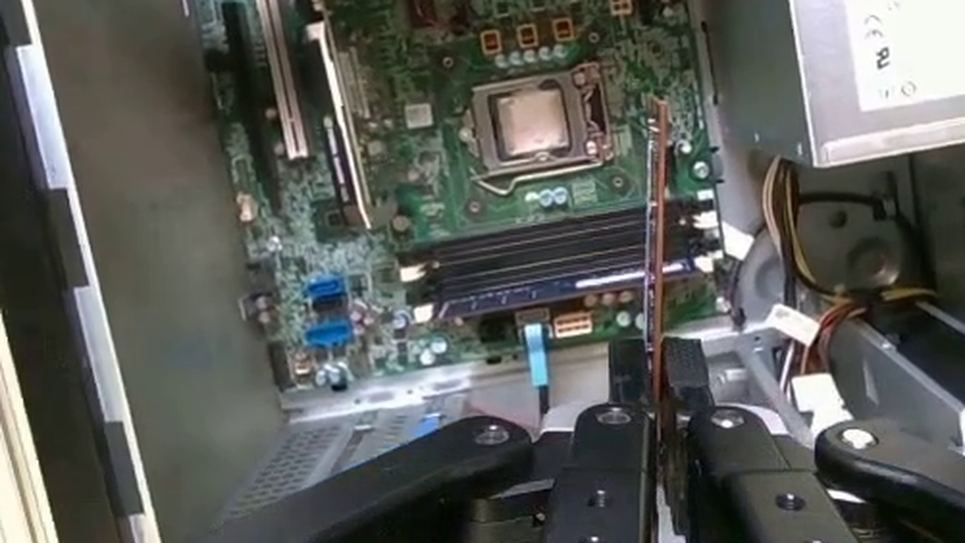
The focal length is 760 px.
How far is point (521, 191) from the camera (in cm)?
39.5
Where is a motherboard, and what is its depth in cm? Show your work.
Position in the image: (432, 93)
Edge pixels: (223, 145), (698, 67)
Span in pixels = sqrt((698 - 223)^2 + (145 - 67)^2) = 481 px
Physical span ≈ 24.6 cm
Depth = focal length * physical span / span in pixels = 760 * 24.6 / 481 = 38.9 cm
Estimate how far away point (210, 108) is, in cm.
38.2
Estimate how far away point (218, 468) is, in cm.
33.0
